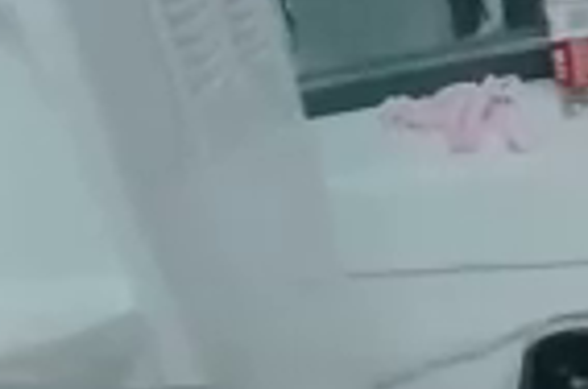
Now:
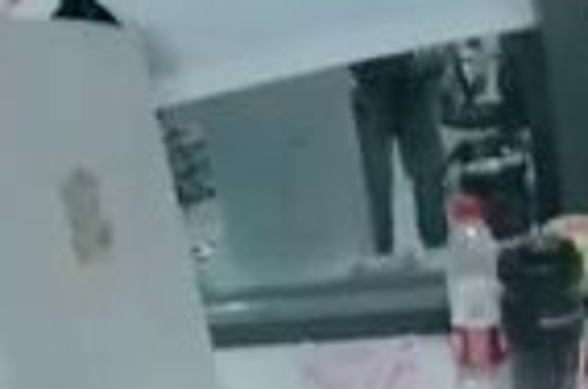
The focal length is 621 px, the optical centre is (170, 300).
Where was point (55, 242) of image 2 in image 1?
out of view
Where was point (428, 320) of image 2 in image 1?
[526, 61]
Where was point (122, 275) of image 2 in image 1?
out of view
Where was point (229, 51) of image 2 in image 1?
out of view
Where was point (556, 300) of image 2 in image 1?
out of view
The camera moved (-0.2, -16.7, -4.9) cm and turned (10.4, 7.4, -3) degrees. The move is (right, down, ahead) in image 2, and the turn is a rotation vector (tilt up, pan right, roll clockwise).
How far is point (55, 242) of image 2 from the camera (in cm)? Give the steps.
Match in image 1: out of view, so can't triangulate
Depth ≈ 38.0 cm
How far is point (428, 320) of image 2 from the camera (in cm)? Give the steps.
Match in image 1: (526, 61)
Lens distortion: too large to triangulate
Depth ≈ 84.2 cm
